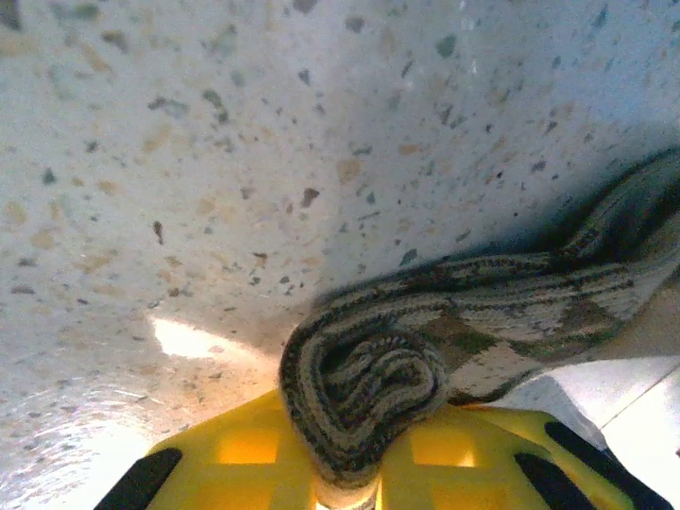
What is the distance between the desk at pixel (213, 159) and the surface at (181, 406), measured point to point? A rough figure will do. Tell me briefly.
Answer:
Estimated: 58 millimeters.
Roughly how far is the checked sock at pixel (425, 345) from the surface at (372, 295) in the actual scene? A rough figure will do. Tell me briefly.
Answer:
roughly 15 millimeters
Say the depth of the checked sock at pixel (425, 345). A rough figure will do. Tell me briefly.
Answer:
82 millimeters from the camera.
